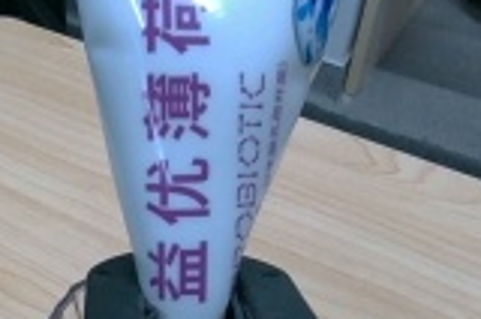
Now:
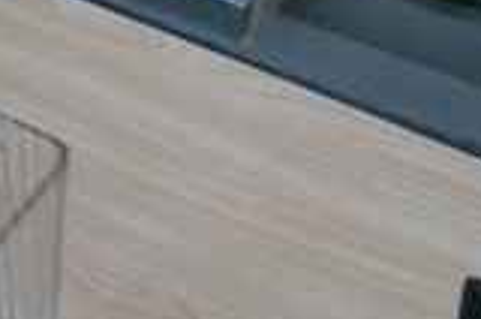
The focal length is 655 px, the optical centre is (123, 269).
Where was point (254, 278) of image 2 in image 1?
out of view
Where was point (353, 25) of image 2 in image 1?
[458, 77]
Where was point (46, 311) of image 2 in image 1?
out of view
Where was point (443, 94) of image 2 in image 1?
out of view
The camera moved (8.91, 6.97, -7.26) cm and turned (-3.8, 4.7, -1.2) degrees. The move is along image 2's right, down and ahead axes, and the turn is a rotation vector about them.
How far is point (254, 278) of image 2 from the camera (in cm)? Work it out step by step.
In image 1: out of view, so can't triangulate
Depth ≈ 30.9 cm
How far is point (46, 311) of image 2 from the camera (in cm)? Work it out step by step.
In image 1: out of view, so can't triangulate
Depth ≈ 23.3 cm
